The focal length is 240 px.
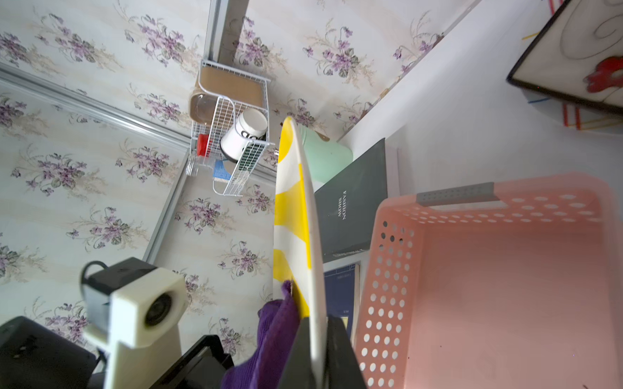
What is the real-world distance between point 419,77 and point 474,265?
0.351 metres

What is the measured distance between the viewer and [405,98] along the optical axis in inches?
19.07

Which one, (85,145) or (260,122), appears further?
(85,145)

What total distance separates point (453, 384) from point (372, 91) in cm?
56.7

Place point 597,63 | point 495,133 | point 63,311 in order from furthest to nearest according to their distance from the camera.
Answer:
1. point 63,311
2. point 495,133
3. point 597,63

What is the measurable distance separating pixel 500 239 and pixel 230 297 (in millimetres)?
771

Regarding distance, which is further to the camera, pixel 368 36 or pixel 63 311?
pixel 63 311

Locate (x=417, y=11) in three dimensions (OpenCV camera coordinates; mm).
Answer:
(205, -330, 453)

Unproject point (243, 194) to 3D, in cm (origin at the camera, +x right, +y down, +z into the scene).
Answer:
(-26.3, 0.1, 93.5)

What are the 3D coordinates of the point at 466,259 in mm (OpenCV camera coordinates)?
(185, 72, 278)

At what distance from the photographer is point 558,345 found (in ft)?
0.635

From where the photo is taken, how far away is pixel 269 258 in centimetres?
90.0

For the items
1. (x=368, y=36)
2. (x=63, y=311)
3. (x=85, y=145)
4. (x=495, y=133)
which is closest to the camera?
(x=495, y=133)

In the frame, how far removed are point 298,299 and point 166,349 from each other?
106 mm

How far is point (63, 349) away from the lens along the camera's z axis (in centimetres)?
18.0

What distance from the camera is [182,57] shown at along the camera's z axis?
61.3 centimetres

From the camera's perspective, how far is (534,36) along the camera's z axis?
0.950 ft

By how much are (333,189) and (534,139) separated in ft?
1.169

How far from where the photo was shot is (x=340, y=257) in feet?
1.683

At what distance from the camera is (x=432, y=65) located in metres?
0.441

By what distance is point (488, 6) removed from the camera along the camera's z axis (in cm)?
36.8

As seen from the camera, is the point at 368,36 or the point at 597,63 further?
the point at 368,36

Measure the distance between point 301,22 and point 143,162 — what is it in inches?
25.71
